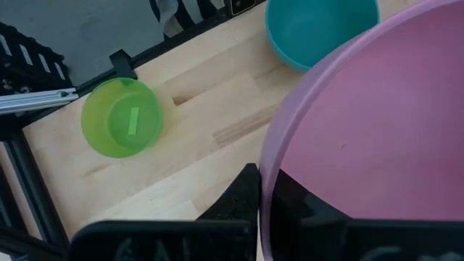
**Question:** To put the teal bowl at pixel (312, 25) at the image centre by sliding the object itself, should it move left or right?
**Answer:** left

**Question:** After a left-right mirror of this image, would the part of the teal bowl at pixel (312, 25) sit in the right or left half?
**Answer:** left

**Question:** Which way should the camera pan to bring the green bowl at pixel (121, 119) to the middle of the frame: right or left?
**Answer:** left

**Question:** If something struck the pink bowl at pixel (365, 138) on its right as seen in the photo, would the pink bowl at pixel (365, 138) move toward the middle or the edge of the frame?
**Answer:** the middle

